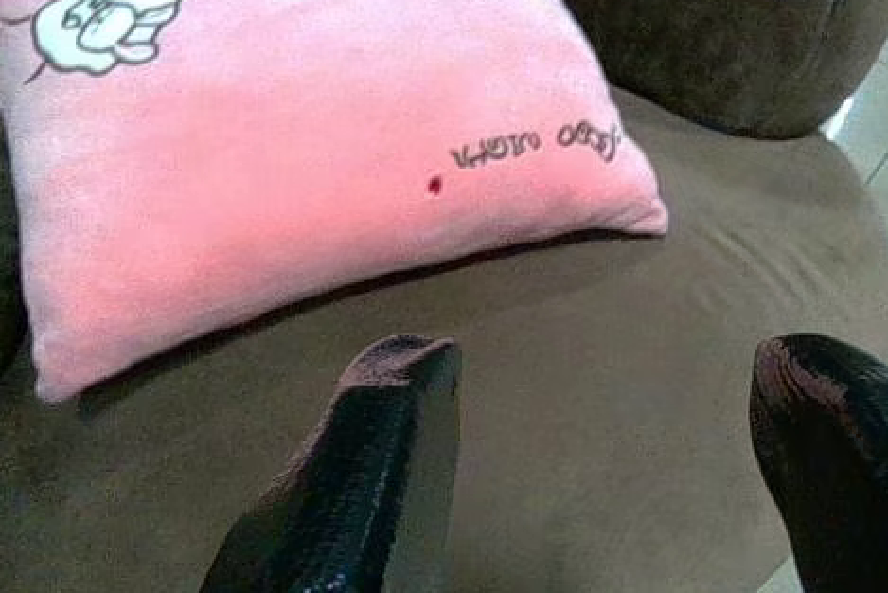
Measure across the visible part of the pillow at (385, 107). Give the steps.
Real size ≈ 35.6 cm
Endpoints: (13, 176), (598, 69)
Size in pixels = sqrt((598 - 13)^2 + (176 - 69)^2) = 595 px
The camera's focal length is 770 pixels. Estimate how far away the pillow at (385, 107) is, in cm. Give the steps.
Distance = focal length * real size / size in pixels = 770 * 35.6 / 595 = 46.1 cm
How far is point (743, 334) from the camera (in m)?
0.522
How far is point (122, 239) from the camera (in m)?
0.411
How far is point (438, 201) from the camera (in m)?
0.461
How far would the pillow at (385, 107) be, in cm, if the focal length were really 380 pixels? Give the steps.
Distance = focal length * real size / size in pixels = 380 * 35.6 / 595 = 22.7 cm
